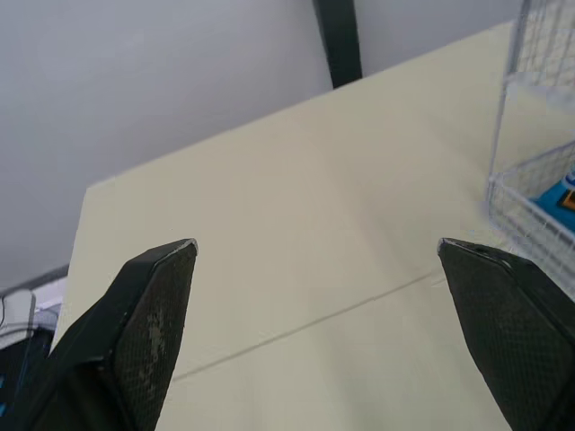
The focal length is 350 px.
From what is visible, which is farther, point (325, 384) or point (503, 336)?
point (325, 384)

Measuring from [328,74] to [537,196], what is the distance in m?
0.540

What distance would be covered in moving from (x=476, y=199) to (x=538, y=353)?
33.8cm

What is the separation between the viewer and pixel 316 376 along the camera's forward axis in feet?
0.975

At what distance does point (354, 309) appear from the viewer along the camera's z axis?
32.9cm

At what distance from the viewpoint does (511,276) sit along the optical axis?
7.1 cm

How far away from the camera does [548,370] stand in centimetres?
6.1

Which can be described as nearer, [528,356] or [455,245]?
[528,356]

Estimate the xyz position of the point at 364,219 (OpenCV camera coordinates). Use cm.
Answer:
(8.4, 0.3, 39.4)

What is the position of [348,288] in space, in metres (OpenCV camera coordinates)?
(0.058, 0.070, 0.344)

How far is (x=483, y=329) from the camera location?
0.263 feet

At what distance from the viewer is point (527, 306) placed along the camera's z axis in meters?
0.065

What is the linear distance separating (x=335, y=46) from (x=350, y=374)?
61.3 cm

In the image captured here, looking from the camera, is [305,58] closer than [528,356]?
No

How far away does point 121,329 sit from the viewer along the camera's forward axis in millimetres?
59

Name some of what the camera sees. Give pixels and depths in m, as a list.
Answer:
- basket (539,171): 0.324 m

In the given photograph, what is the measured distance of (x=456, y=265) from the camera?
9.3 centimetres

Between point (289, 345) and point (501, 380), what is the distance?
0.876ft
